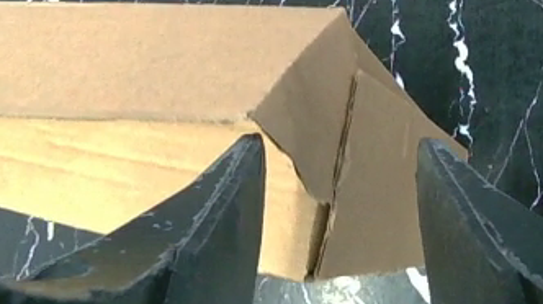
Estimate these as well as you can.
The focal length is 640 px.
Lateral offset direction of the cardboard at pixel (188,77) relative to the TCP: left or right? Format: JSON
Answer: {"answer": "left"}
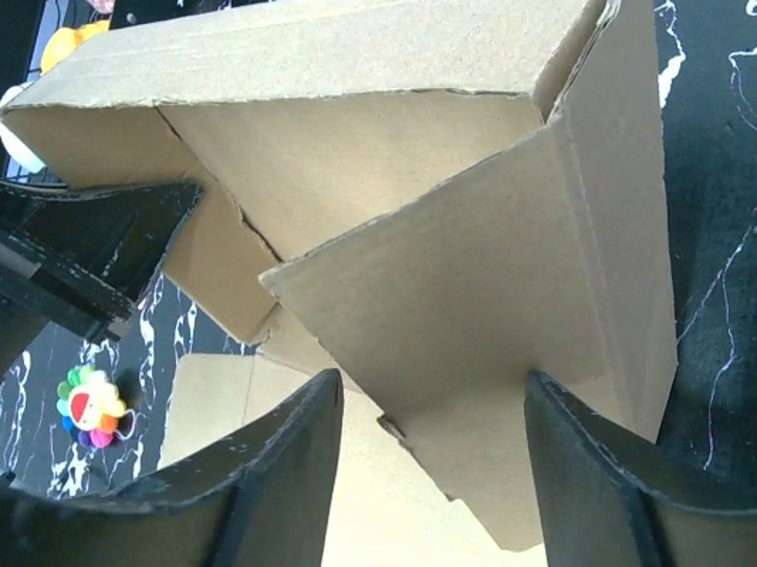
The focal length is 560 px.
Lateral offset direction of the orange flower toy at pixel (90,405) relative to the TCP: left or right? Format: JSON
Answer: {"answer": "left"}
